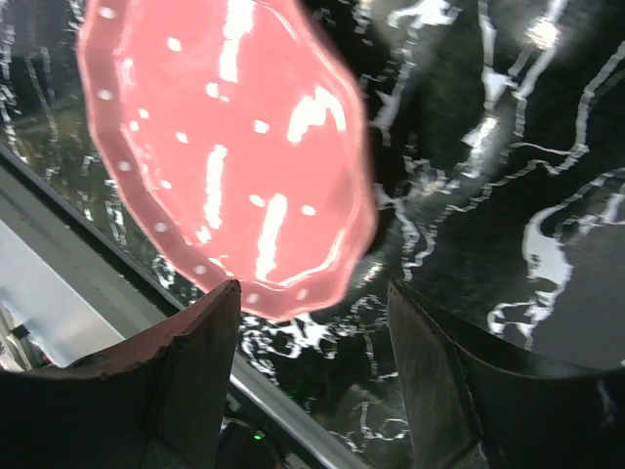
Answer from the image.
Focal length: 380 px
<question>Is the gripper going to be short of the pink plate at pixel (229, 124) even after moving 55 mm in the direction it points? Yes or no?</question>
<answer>yes</answer>
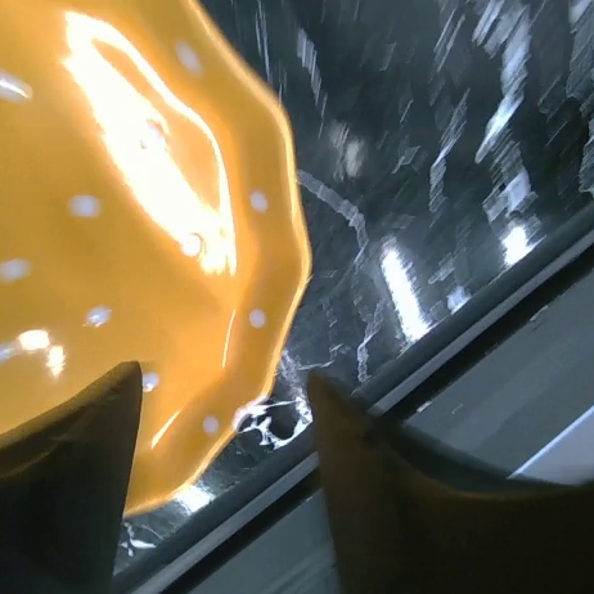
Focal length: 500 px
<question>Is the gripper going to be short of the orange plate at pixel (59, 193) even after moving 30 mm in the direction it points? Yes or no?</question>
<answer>yes</answer>
